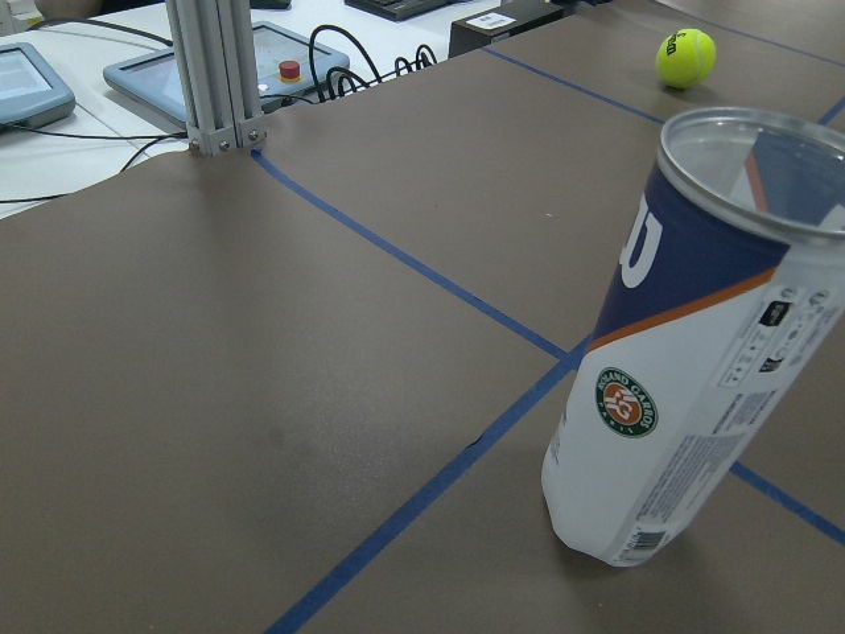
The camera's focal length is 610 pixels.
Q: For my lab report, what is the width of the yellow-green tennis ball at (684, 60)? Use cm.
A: 6.6
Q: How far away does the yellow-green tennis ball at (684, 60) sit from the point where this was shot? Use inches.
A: 28.8
